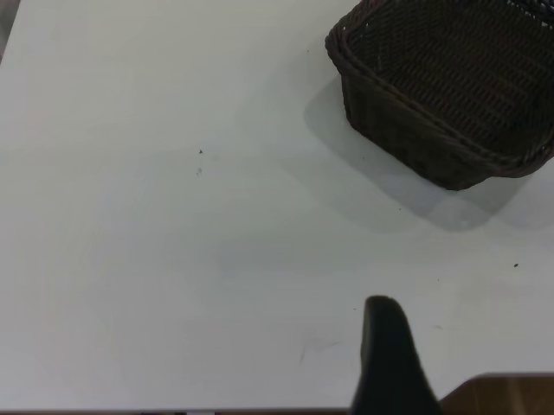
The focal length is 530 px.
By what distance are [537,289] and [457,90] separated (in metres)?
0.20

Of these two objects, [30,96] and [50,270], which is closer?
[50,270]

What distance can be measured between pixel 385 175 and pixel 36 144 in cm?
32.7

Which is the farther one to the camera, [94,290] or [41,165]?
[41,165]

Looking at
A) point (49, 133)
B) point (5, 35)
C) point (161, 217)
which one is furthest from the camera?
point (5, 35)

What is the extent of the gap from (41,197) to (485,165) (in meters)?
0.37

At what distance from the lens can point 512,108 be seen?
0.51 m

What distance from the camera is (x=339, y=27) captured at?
0.42 meters

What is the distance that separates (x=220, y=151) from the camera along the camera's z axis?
19.79 inches

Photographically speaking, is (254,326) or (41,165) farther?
(41,165)

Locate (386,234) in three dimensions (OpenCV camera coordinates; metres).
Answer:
(0.092, 0.019, 0.470)

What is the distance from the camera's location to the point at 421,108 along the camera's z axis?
15.84 inches

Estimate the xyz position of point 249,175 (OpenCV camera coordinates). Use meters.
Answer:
(-0.031, -0.036, 0.493)

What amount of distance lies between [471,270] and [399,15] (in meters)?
0.24

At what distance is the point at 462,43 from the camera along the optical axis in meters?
0.55

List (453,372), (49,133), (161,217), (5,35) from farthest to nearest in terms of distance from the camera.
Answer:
1. (5,35)
2. (49,133)
3. (161,217)
4. (453,372)

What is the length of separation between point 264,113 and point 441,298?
24.1 centimetres

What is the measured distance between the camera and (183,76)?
1.773 ft

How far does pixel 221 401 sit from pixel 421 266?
200 millimetres

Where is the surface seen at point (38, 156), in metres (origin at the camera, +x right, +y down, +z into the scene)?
(-0.226, -0.054, 0.495)

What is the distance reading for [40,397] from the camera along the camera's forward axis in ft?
1.32

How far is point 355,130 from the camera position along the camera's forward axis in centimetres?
51.7

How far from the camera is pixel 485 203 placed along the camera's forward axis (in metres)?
0.49
